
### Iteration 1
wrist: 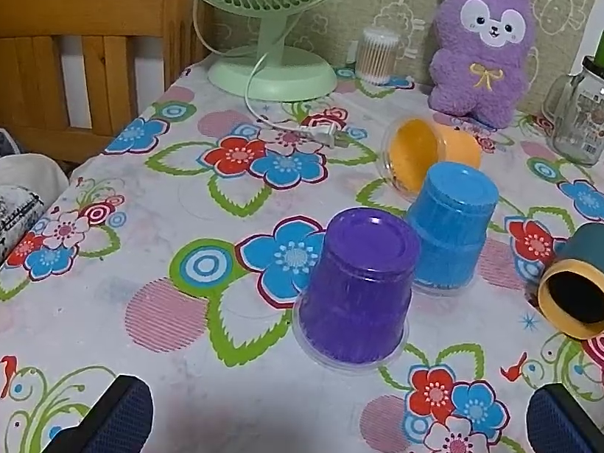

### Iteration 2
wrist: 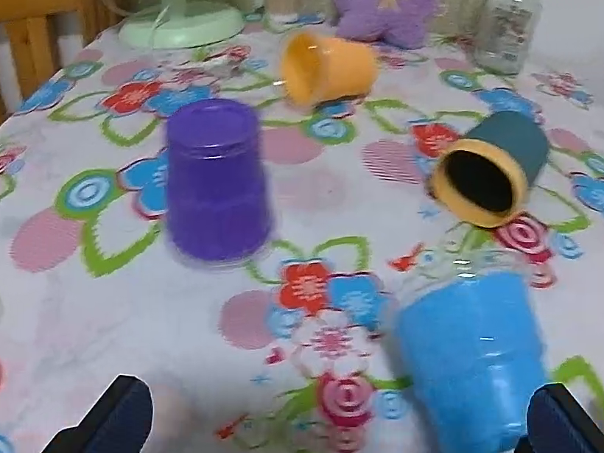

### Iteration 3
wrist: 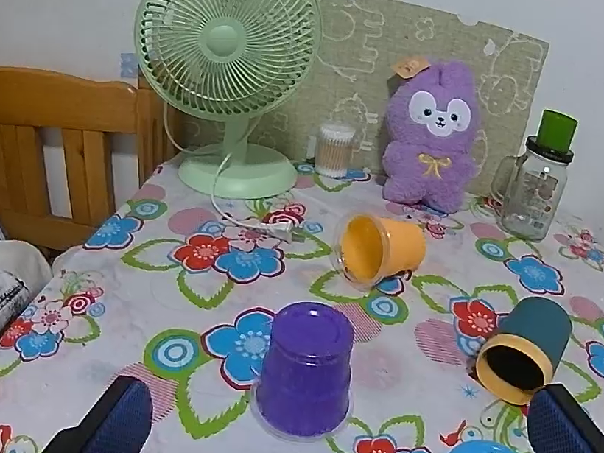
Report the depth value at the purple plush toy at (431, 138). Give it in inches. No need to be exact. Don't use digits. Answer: Twenty-four inches
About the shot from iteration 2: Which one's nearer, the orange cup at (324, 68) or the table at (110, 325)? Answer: The table
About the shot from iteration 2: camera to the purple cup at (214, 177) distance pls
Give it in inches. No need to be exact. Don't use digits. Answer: Nine inches
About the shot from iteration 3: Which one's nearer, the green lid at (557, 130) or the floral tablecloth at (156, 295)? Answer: The floral tablecloth
